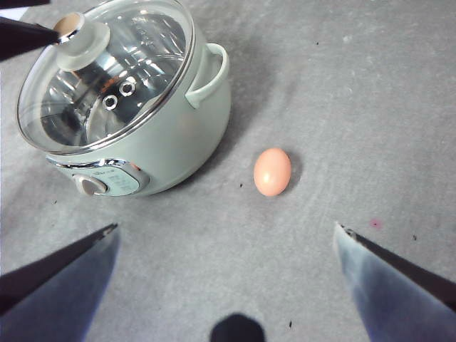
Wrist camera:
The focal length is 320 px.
Query: A cursor meant for the lid was placed on the egg at column 272, row 172 by mistake. Which direction, as seen in this photo, corrects it: right or left? Answer in JSON.
Result: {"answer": "left"}
Query: If the lid were pushed to the right in the image, would it end up nearer the photo's centre? Answer in JSON.
Result: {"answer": "yes"}
